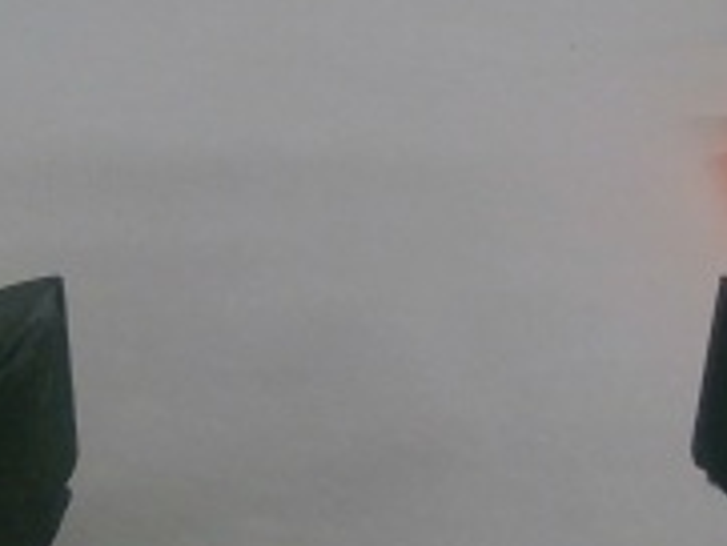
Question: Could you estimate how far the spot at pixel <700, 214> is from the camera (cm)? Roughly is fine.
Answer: It's about 19 centimetres away.

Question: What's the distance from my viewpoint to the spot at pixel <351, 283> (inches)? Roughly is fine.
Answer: Approximately 6 inches.

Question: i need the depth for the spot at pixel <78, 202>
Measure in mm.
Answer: Estimated at 149 millimetres.

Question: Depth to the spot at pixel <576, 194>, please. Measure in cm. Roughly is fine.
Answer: Approximately 18 centimetres.

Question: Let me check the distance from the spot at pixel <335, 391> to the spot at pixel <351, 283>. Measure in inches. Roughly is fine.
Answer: Roughly 1 inch in a straight line.

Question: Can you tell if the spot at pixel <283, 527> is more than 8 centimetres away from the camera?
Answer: yes

